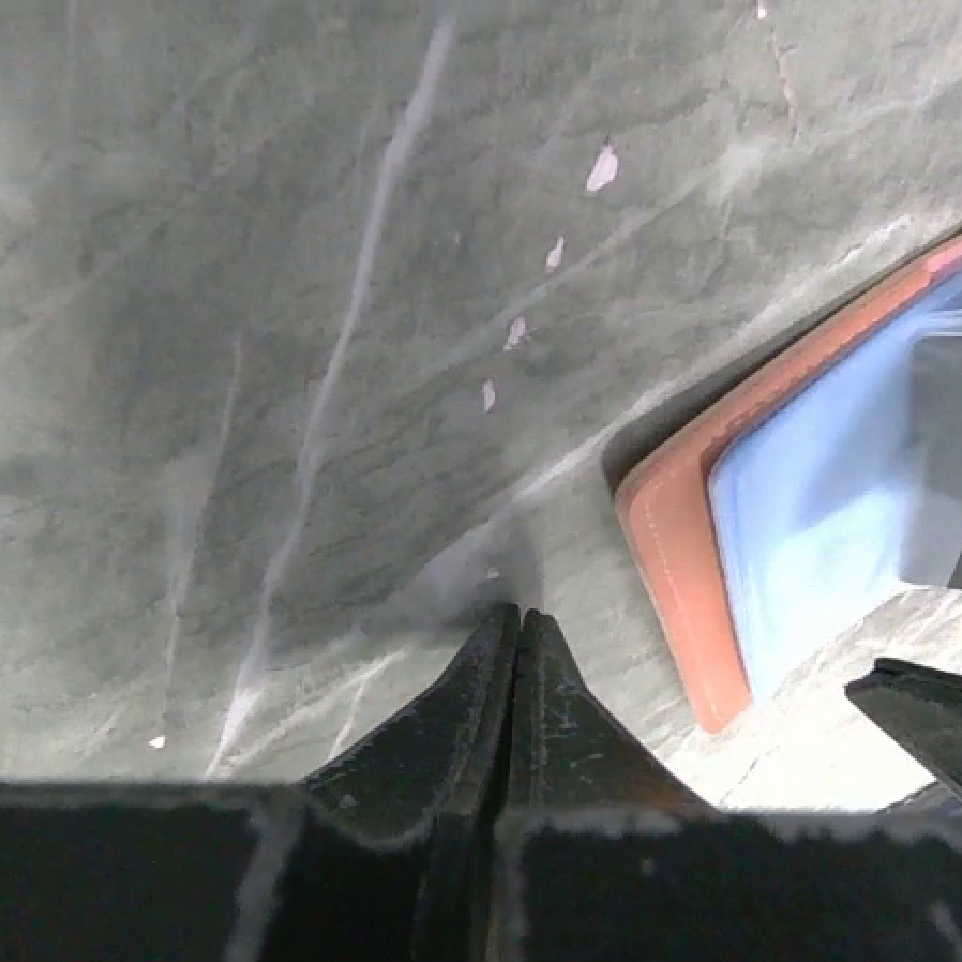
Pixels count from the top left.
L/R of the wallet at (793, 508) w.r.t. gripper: Right.
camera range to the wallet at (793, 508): 6.2 in.
